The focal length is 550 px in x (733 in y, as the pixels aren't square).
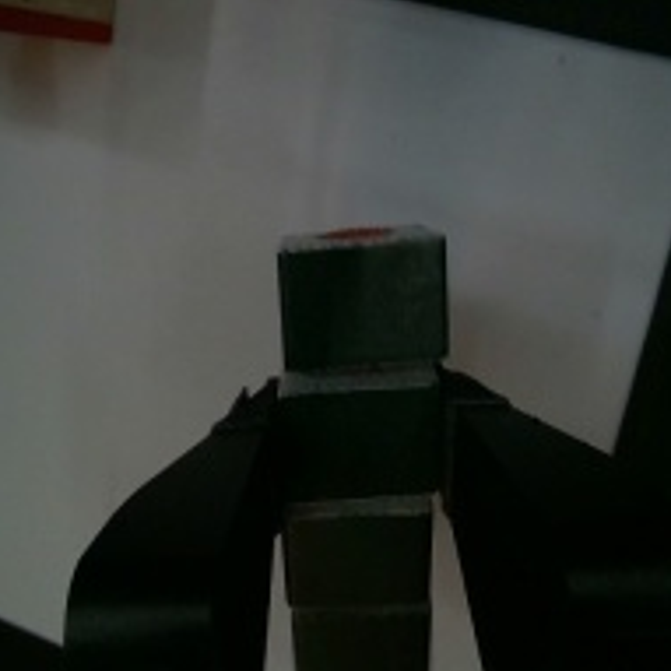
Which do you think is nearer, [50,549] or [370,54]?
[370,54]

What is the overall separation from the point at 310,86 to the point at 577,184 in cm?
9.8

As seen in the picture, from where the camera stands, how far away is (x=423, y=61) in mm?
191

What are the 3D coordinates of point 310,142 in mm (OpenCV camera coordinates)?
(-9, -54, 205)

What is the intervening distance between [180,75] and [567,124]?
0.465 ft

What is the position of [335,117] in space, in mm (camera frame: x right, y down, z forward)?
(0, -60, 201)

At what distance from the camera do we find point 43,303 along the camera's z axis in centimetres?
24.3

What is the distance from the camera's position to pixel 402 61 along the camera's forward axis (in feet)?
0.633

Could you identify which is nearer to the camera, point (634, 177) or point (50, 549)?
point (634, 177)

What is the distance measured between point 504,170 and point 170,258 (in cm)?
13.3

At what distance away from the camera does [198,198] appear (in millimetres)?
218

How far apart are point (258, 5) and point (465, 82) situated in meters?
0.078

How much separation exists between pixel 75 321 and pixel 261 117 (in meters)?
0.110

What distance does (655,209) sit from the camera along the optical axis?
0.184 meters

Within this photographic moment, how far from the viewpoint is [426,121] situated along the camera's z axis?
195 millimetres

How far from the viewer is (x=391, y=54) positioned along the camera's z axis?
0.193 metres

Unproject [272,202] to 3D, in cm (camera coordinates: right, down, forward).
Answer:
(-2.4, -3.8, 21.1)

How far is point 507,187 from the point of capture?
193mm

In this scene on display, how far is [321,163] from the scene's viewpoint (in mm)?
206

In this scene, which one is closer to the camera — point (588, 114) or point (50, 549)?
point (588, 114)

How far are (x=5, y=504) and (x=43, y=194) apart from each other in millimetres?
119
